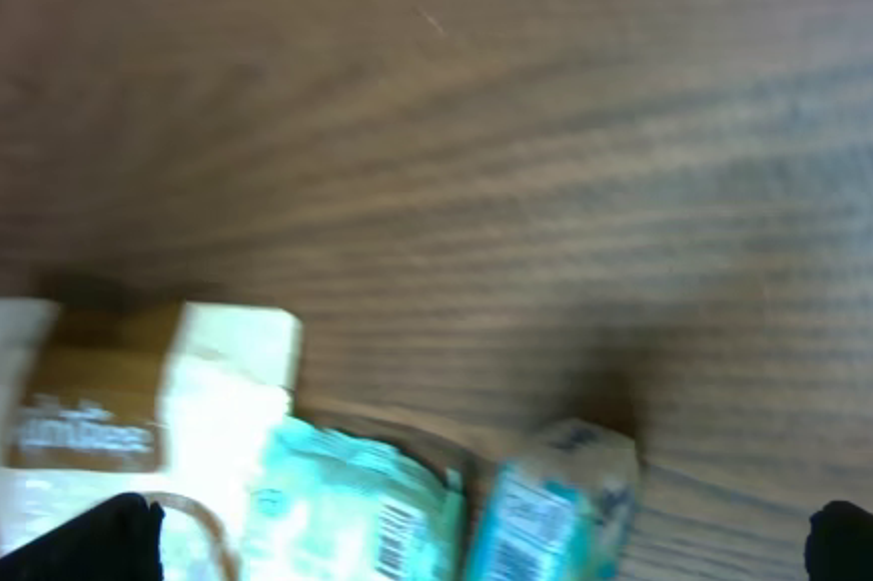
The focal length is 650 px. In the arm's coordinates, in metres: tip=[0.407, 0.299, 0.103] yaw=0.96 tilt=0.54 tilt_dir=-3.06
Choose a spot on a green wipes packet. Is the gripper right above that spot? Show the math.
Green wipes packet: pixel (349, 547)
Spot straight below the gripper: (629, 402)
Offset right in the picture ≈ -0.085 m
Offset up in the picture ≈ -0.050 m
Picture right, in the arm's axes = (cos(yaw), sin(yaw)) = (cos(0.96), sin(0.96)) = (0.574, 0.819)
Picture up, in the arm's axes = (-sin(yaw), cos(yaw)) = (-0.819, 0.574)
Move = offset right × picture right + offset up × picture up = -0.085 × (0.574, 0.819) + (-0.050) × (-0.819, 0.574) = (-0.008, -0.098) m
Target = tip + move = (0.407, 0.299) + (-0.008, -0.098) = (0.399, 0.201) m
Length of the move = √((-0.008)² + (-0.098)²) = 0.098 m
Lined up (within 0.02 m)? 0.098 ≥ 0.02, so no
